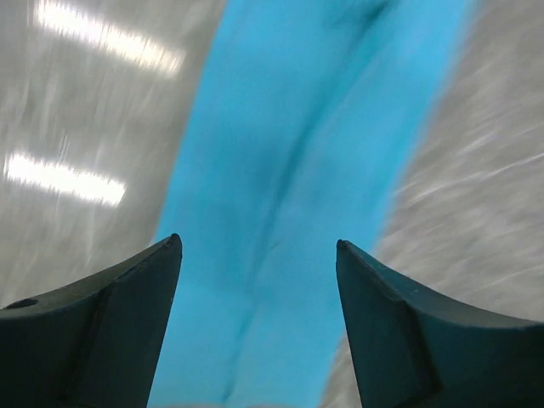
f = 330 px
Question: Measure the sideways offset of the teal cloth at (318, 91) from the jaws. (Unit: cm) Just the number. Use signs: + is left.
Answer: -4.2

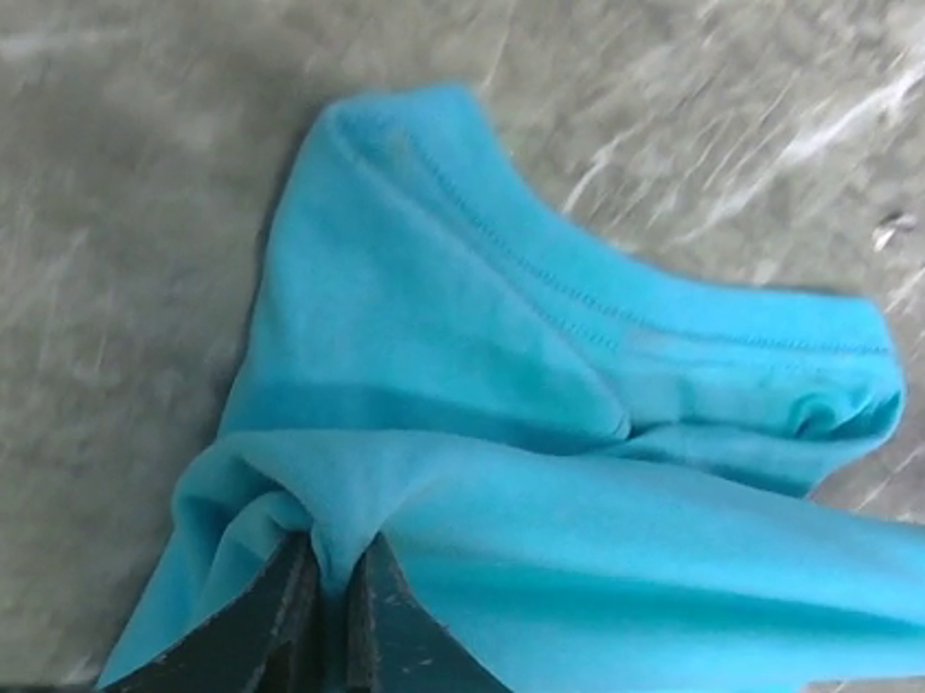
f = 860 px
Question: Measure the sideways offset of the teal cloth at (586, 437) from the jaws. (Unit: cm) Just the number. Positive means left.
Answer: -5.8

